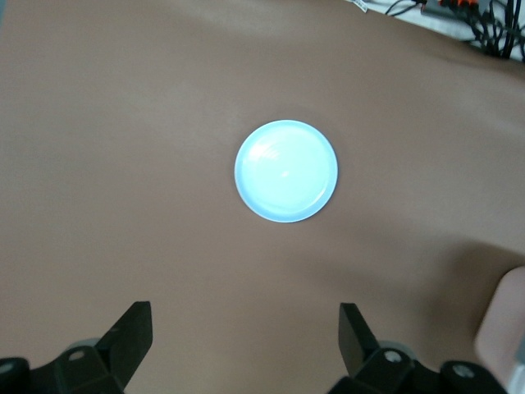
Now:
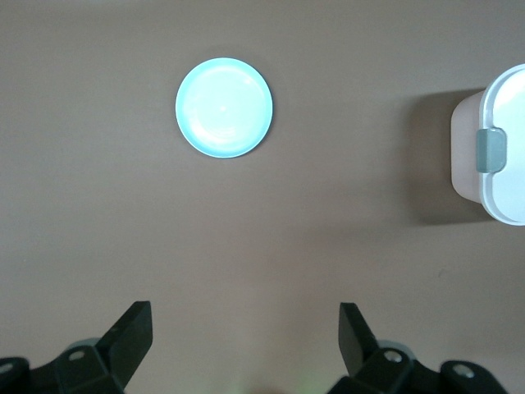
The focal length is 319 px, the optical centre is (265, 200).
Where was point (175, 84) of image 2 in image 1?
[249, 126]
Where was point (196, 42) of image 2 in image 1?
[287, 96]
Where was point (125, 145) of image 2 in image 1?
[175, 162]
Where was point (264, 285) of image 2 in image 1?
[248, 353]
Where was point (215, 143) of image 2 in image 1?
[262, 199]
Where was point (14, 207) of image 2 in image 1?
[44, 171]
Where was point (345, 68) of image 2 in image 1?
[419, 184]
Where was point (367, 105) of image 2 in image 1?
[425, 228]
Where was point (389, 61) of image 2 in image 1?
[464, 195]
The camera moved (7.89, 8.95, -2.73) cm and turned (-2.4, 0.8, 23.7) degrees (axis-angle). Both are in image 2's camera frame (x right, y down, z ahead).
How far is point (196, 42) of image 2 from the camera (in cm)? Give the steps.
Same point in image 1: (287, 96)
Lens distortion: small
With the camera's turn undone = (287, 96) rotated by (2.4, -0.8, -23.7) degrees = (236, 82)
Disparity in x = 236 - 196 = 40 px
Pixels from centre = 236 - 265 = -29 px
Depth = (focal length * move right - pixels from centre * move ahead) / disparity = (319 * 7.89 - (-29) * (-2.73)) / 40 = (2516.91 - 79.17) / 40 = 2437.74 / 40 = 60.9 cm
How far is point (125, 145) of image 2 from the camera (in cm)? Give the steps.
Same point in image 1: (175, 162)
Lens distortion: small
With the camera's turn undone = (175, 162) rotated by (2.4, -0.8, -23.7) degrees = (159, 189)
Disparity in y = 189 - 145 = 44 px
Pixels from centre = 189 - 200 = -11 px
Depth = (focal length * move down - pixels from centre * move ahead) / disparity = (319 * 8.95 - (-11) * (-2.73)) / 44 = (2855.05 - 30.03) / 44 = 2825.02 / 44 = 64.2 cm
